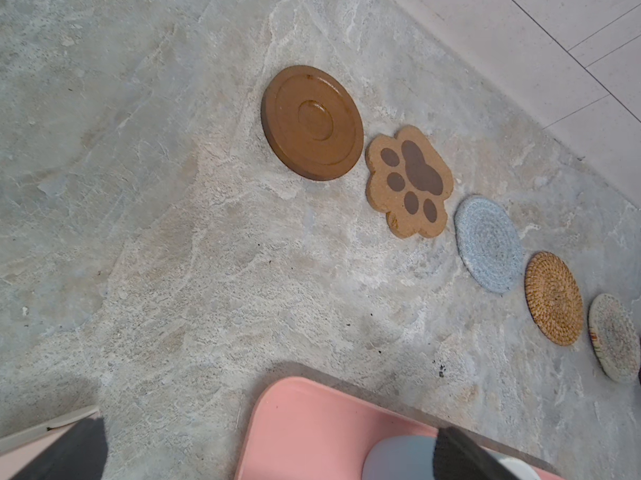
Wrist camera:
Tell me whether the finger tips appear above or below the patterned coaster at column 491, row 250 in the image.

below

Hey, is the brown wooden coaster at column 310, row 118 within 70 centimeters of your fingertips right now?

yes

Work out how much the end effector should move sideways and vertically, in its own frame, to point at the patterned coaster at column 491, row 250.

right 25.0 centimeters, down 12.2 centimeters

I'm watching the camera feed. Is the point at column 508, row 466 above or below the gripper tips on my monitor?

below

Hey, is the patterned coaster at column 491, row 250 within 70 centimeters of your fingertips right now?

yes

